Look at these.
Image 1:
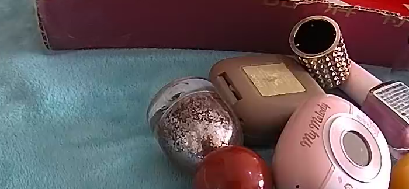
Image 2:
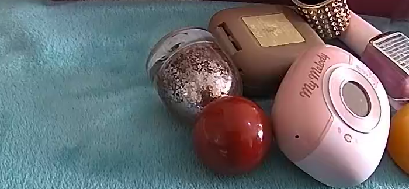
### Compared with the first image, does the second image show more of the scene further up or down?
down

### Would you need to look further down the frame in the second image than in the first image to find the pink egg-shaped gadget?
no

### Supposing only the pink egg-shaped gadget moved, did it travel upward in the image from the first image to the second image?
yes

